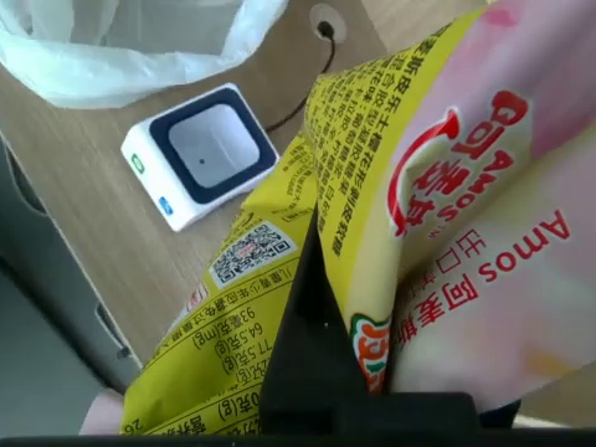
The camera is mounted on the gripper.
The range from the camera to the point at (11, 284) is 36 in.
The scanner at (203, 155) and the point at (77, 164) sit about 5 in from each other.
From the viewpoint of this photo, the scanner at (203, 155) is 14 in away.
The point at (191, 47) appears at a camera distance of 17 in.
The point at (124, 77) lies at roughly 14 in from the camera.
